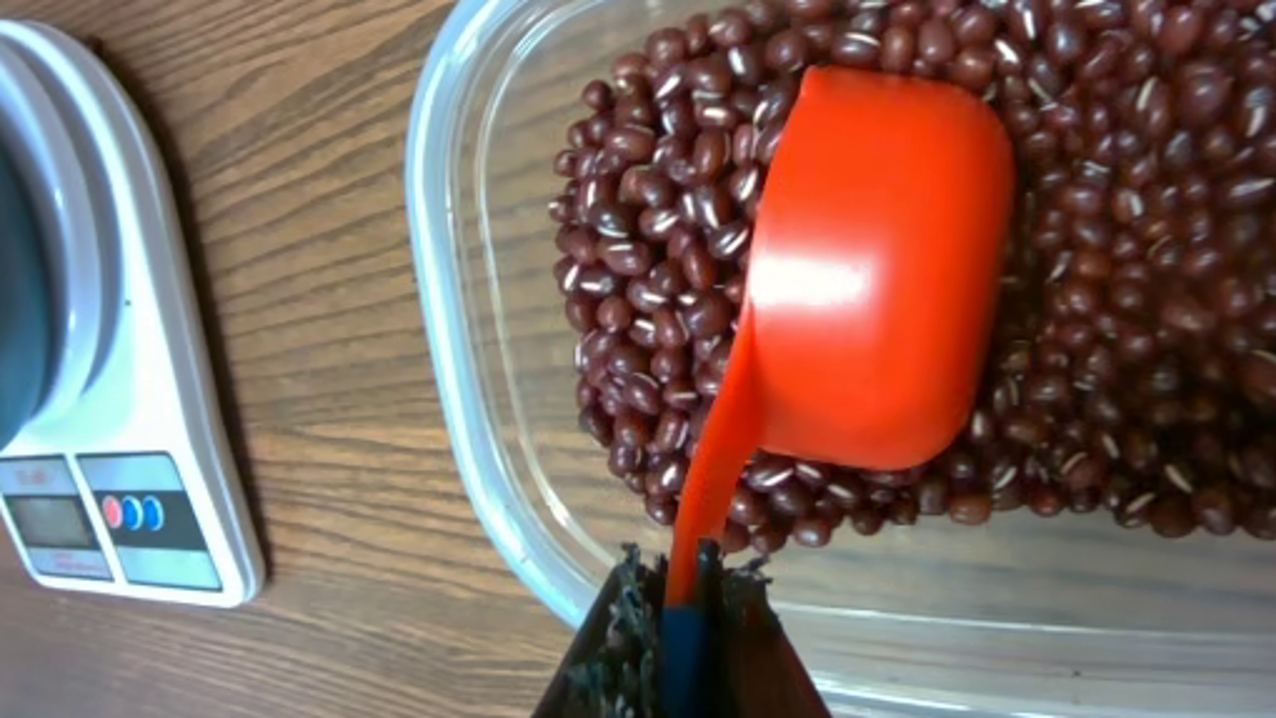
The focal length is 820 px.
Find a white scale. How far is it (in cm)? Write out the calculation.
Pixel: (113, 479)
Endpoints: (1, 21), (143, 597)
Size in the image = sqrt((143 - 1)^2 + (597 - 21)^2) = 593 px
Physical size ≈ 21.4 cm
Distance = focal length * physical size / size in the image = 820 * 21.4 / 593 = 29.6 cm
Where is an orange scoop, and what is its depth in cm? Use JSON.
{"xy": [886, 203], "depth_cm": 10.7}
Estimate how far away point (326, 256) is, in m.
0.257
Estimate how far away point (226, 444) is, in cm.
28.8
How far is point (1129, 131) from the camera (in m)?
0.120
